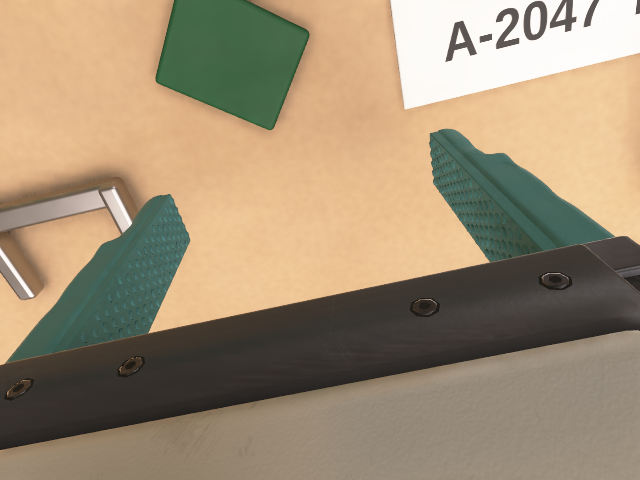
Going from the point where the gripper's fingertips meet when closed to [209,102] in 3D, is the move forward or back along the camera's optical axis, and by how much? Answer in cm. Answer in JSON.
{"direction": "forward", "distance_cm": 2.2}

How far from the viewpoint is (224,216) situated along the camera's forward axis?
24.2 centimetres

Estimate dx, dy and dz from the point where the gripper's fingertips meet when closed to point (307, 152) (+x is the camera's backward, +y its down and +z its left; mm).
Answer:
(-41, -24, 0)

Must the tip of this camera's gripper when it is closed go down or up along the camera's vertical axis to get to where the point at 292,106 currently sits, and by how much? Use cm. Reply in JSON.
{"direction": "up", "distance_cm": 4.5}

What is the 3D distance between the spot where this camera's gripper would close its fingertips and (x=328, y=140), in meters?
0.05

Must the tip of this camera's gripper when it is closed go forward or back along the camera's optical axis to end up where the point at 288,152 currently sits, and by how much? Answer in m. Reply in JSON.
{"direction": "forward", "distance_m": 0.041}

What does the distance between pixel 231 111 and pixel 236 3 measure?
47 millimetres

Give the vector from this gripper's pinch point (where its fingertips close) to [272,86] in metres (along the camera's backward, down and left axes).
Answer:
(-0.019, -0.051, 0.016)

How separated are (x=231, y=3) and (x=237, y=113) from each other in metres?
0.05

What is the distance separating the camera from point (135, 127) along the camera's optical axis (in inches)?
8.50

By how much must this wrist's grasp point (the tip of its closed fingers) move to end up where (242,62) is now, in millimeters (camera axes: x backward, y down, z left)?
(-14, -61, 29)

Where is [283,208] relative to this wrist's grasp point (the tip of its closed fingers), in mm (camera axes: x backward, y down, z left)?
(-57, 4, 14)

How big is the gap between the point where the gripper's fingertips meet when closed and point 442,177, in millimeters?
58

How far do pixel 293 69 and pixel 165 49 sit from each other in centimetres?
5.9

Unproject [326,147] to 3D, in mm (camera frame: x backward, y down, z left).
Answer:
(-225, -49, -3)

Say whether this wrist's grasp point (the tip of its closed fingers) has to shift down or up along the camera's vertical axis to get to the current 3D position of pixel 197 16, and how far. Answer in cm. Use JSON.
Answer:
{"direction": "up", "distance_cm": 7.7}

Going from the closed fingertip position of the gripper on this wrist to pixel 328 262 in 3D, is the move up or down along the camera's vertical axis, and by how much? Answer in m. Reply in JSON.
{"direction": "down", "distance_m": 0.036}

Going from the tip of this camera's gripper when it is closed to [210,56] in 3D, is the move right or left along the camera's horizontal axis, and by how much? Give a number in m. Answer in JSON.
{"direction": "left", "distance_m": 0.043}

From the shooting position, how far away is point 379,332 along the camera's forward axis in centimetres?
6.6

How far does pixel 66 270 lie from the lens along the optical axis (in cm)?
25.6
